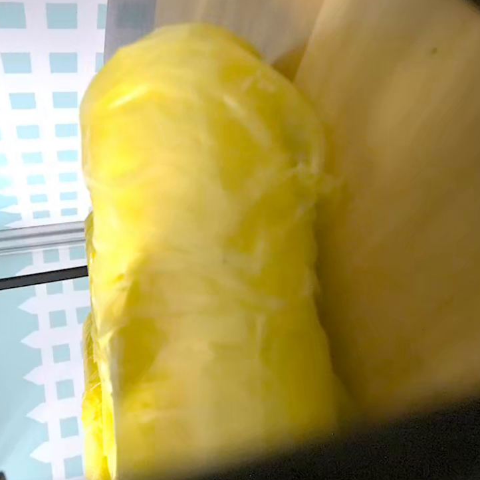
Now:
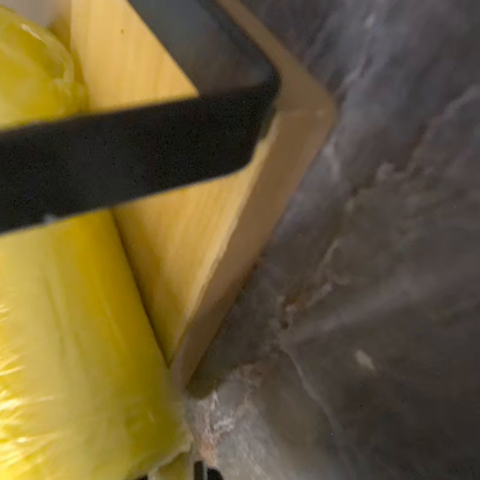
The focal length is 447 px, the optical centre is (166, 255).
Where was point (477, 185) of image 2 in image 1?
out of view
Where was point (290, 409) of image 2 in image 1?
out of view
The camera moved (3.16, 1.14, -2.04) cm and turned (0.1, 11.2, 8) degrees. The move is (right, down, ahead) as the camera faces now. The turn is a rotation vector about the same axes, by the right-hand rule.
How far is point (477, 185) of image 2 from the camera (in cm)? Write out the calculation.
Same point in image 1: out of view, so can't triangulate
Depth by eye ≈ 5.1 cm
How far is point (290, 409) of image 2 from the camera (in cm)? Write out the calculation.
Same point in image 1: out of view, so can't triangulate
Depth by eye ≈ 9.3 cm
